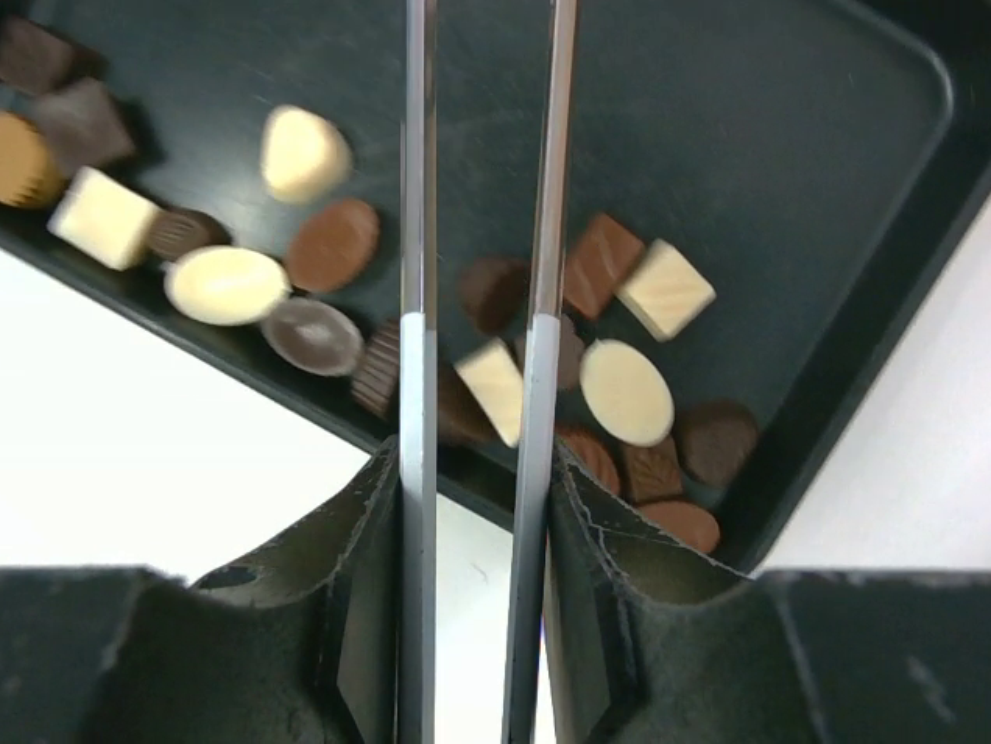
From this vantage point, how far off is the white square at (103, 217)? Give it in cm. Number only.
23.4

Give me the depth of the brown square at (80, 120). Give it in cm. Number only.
23.0

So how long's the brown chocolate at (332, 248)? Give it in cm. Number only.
3.8

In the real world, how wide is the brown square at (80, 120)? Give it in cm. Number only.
2.8

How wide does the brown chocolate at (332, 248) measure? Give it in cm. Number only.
2.5

